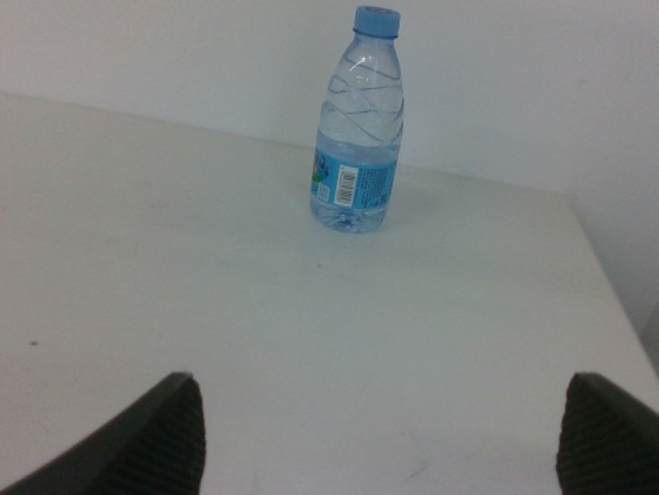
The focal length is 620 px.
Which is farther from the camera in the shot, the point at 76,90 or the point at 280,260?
the point at 76,90

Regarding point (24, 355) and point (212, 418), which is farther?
point (24, 355)

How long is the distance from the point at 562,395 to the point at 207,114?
0.44 m

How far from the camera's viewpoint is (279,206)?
523 millimetres

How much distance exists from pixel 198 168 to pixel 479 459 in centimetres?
36.2

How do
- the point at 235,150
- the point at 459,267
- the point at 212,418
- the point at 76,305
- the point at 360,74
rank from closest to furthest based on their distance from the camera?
1. the point at 212,418
2. the point at 76,305
3. the point at 360,74
4. the point at 459,267
5. the point at 235,150

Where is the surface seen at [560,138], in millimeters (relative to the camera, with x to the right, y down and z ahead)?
(232, -110, 617)

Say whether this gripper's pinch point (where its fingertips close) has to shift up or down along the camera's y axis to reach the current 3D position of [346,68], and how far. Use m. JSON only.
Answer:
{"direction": "up", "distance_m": 0.160}

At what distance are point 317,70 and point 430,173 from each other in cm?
15.3

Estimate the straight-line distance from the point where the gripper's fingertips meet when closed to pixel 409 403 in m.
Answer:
0.23

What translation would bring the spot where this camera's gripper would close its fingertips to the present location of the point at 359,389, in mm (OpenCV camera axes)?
(5, 48, 227)

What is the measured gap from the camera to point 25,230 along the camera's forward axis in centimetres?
43.3

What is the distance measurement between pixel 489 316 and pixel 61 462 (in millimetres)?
376

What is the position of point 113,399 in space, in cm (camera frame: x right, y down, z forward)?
(-10.8, 7.6, 31.6)

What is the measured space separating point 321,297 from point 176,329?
0.325ft

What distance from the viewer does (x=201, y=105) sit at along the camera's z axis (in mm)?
630

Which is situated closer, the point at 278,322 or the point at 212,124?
the point at 278,322

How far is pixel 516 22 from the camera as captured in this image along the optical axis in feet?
1.86

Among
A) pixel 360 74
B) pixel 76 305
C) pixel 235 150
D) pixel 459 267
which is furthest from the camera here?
pixel 235 150

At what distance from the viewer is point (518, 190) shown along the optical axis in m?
0.64

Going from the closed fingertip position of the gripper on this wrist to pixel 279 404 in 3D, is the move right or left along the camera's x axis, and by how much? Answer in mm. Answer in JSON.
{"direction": "left", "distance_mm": 37}

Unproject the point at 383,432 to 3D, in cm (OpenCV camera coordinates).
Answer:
(2.8, 9.5, 31.9)

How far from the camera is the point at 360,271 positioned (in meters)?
0.46

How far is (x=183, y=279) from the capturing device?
41.4 cm

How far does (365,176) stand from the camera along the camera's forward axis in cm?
46.8

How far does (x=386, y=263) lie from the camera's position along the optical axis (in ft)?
1.54

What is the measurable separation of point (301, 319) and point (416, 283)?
102mm
